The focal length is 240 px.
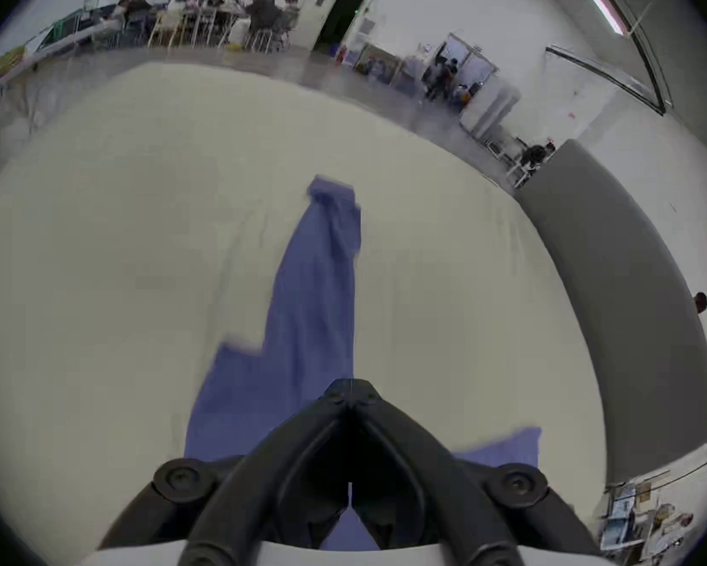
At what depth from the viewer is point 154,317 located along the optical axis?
0.670 ft

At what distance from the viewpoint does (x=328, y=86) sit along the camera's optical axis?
2533mm

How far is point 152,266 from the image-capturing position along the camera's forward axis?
22.7 centimetres

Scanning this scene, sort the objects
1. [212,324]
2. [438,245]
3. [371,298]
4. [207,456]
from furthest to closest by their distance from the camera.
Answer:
[438,245] > [371,298] > [212,324] > [207,456]

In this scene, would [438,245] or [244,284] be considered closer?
[244,284]

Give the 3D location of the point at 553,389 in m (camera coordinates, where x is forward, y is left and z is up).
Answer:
(0.416, -0.478, -0.260)

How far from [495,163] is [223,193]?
6027 mm

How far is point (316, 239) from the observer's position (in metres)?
0.346

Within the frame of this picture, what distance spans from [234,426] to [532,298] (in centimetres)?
73.1

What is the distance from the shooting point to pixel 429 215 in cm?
52.9

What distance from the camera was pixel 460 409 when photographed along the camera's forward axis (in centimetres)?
29.9

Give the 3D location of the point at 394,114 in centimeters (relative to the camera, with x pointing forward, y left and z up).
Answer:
(288.1, -57.8, 237.7)

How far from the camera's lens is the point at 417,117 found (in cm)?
344.3

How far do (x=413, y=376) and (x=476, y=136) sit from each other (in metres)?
7.024

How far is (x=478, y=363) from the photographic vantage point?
358mm

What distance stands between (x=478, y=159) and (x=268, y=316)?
4.813m

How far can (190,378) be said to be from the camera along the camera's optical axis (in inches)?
7.65

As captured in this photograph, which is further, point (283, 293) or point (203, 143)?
point (203, 143)

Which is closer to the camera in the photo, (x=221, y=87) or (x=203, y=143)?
(x=203, y=143)

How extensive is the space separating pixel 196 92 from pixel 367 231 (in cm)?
65.8

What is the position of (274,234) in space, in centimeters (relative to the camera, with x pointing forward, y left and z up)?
(32.4, 11.1, 6.7)

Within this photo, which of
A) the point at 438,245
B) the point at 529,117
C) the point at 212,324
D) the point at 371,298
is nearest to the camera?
the point at 212,324

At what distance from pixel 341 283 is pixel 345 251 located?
0.182ft
